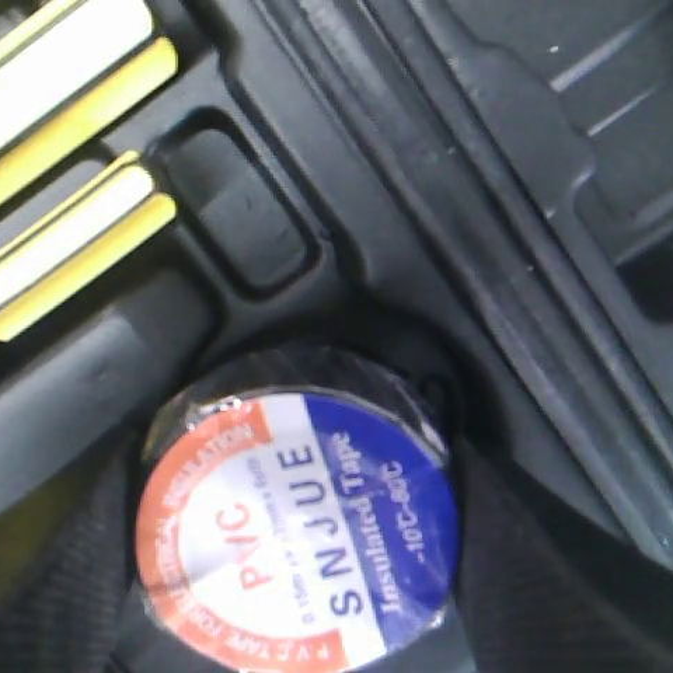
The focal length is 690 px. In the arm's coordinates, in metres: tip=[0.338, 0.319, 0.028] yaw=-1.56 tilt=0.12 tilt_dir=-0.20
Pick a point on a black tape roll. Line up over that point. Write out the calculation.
Black tape roll: at (299, 526)
Spot straight below the gripper: (285, 501)
Offset right in the picture ≈ 0.001 m
Offset up in the picture ≈ 0.004 m
Picture right, in the arm's axes = (cos(yaw), sin(yaw)) = (cos(-1.56), sin(-1.56)) = (0.011, -1.000)
Picture up, in the arm's axes = (-sin(yaw), cos(yaw)) = (1.000, 0.011)
Move = offset right × picture right + offset up × picture up = 0.001 × (0.011, -1.000) + 0.004 × (1.000, 0.011) = (0.004, -0.001) m
Goal = tip + move = (0.338, 0.319) + (0.004, -0.001) = (0.342, 0.318) m
Distance to move = √(0.004² + (-0.001)²) = 0.004 m
Lined up before moving (within 0.02 m)? 0.004 < 0.02, so yes
